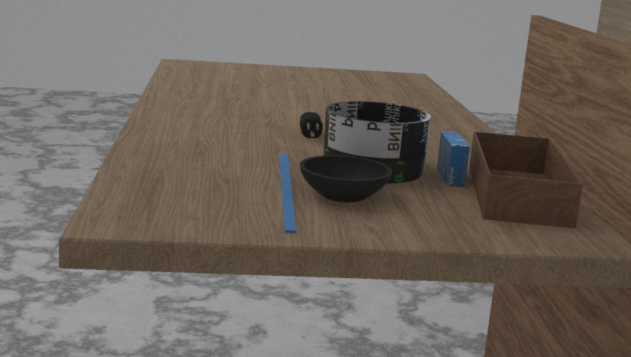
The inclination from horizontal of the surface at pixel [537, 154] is 90°.
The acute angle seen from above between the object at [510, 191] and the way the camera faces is 4°.
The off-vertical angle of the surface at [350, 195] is 47°.
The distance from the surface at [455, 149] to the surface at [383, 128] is 9.1 centimetres.
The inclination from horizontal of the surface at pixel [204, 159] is 0°.
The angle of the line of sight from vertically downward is 74°.
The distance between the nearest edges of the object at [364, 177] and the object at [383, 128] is 1.3 centimetres.
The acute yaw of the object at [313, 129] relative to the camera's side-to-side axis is 86°.
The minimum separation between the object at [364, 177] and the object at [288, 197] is 2.0 centimetres.
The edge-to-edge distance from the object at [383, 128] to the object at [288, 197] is 4.4 centimetres.
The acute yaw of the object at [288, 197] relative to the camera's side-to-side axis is 87°.
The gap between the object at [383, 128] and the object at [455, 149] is 1.9 centimetres.
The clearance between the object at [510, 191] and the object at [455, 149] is 1.1 centimetres.
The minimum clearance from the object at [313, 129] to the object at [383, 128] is 7.8 centimetres.
